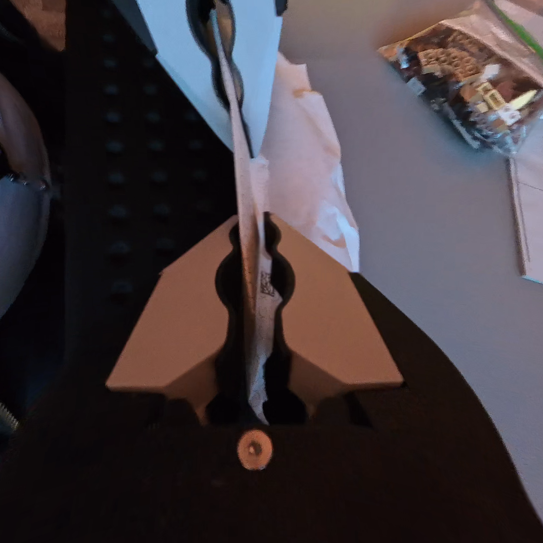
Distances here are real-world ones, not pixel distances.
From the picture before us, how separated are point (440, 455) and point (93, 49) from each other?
26.0 centimetres

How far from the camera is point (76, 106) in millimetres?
166

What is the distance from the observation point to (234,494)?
0.160ft

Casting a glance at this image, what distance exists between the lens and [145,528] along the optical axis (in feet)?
0.149

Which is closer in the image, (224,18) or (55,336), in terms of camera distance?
(224,18)

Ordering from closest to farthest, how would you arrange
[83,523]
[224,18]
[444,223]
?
[83,523] → [224,18] → [444,223]

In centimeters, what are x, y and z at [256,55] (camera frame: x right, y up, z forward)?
(-0.7, 10.0, 12.6)

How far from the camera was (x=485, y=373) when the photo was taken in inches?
8.86

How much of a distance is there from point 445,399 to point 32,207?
28.1 centimetres

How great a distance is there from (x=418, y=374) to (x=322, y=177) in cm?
16.8

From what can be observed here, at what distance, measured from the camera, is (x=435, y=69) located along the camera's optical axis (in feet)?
0.832

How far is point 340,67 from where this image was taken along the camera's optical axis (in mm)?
259

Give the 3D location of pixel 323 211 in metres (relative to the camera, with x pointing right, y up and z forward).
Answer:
(0.036, 0.044, 0.205)

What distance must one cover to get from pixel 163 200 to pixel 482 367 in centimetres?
24.5

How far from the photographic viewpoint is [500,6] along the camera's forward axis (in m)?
0.355

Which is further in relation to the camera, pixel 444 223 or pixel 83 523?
pixel 444 223

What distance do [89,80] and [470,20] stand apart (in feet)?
1.116

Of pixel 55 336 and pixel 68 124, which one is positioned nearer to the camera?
pixel 68 124

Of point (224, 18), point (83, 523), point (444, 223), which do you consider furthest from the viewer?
point (444, 223)

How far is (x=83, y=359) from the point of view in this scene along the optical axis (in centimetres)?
7.0

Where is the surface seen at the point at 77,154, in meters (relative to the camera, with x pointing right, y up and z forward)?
(-0.112, 0.069, 0.160)

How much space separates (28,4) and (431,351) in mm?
532

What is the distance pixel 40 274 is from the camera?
255mm
